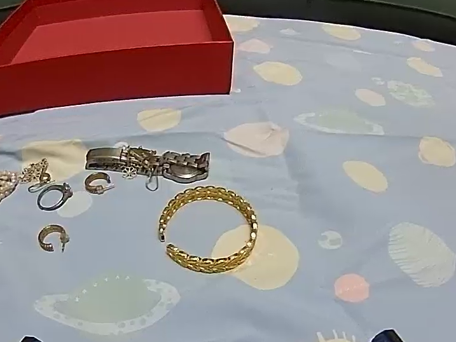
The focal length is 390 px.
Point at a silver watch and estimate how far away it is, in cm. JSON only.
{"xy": [186, 170], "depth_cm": 25.6}
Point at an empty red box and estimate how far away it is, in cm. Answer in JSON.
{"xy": [103, 72], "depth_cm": 29.3}
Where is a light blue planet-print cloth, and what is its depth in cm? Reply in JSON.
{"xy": [427, 189], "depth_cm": 24.8}
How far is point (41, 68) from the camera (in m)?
0.28
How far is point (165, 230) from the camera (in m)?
0.23
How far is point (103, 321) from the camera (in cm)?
18.5
